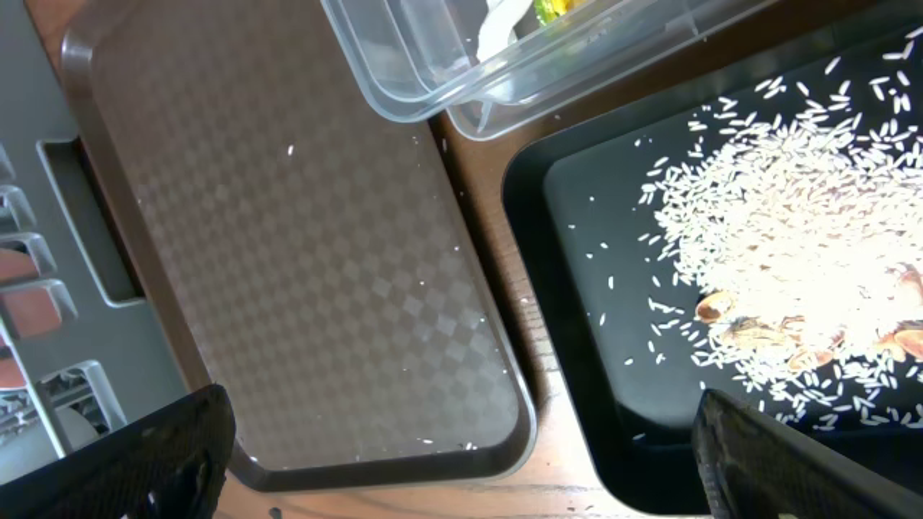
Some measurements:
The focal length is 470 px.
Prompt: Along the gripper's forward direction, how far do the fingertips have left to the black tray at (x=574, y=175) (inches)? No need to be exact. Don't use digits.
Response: six inches

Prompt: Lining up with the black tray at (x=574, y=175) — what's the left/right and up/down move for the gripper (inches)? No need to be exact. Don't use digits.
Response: two inches right, then zero inches up

